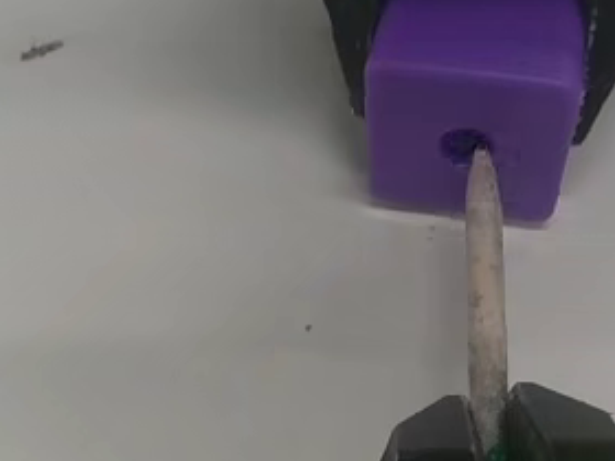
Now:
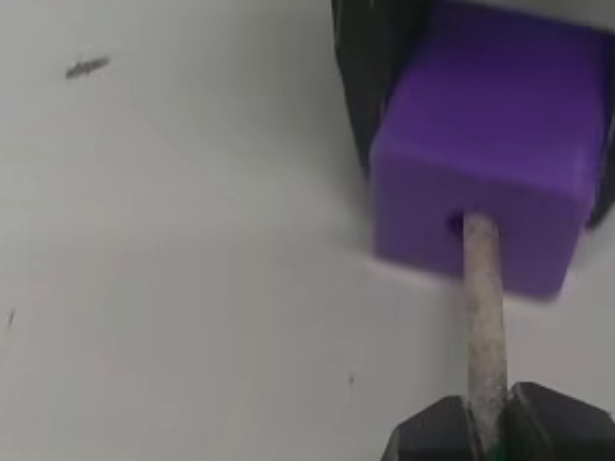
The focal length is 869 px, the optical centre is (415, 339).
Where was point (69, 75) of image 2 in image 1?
[24, 57]
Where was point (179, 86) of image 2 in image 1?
[133, 65]
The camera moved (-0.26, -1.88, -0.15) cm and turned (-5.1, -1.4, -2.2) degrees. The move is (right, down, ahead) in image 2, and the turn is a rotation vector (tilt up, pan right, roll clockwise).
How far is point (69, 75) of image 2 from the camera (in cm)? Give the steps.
Same point in image 1: (24, 57)
Lens distortion: small
With the camera's turn undone = (24, 57) rotated by (5.1, 1.4, 2.2) degrees = (49, -43)
Parallax in y = -43 - 75 = -118 px
Pixels from centre = -43 - 339 = -382 px
Depth = (focal length * move down - pixels from centre * move ahead) / parallax = (869 * (-1.88) - (-382) * (-0.15)) / (-118) = (-1633.72 - 57.3) / (-118) = -1691.02 / (-118) = 14.3 cm
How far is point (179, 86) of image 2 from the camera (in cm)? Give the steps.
Same point in image 1: (133, 65)
Lens distortion: small
With the camera's turn undone = (133, 65) rotated by (5.1, 1.4, 2.2) degrees = (160, -31)
Parallax in y = -31 - 86 = -117 px
Pixels from centre = -31 - 339 = -370 px
Depth = (focal length * move down - pixels from centre * move ahead) / parallax = (869 * (-1.88) - (-370) * (-0.15)) / (-117) = (-1633.72 - 55.5) / (-117) = -1689.22 / (-117) = 14.4 cm
